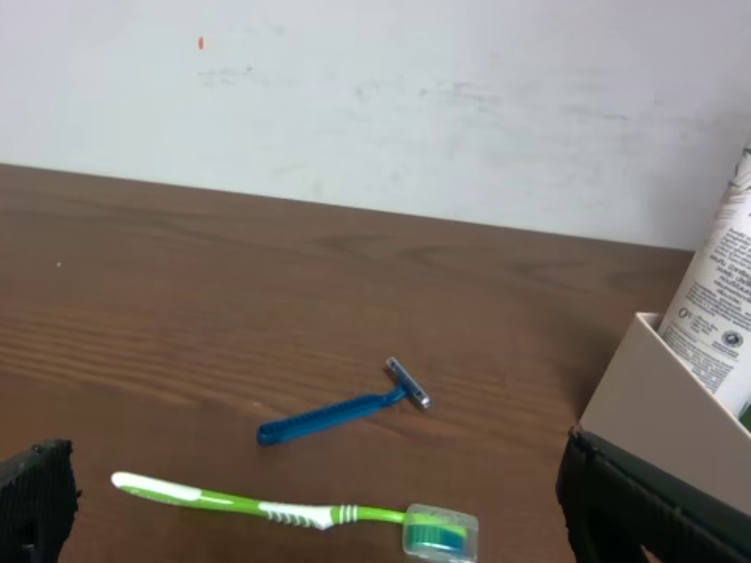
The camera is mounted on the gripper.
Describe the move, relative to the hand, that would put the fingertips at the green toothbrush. You'd move 68 millimeters to the right, 151 millimeters down and 102 millimeters forward.
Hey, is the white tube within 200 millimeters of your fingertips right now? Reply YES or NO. NO
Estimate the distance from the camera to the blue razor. Looks like 317 millimeters.
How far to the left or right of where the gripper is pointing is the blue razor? 6 millimeters to the right, roughly.
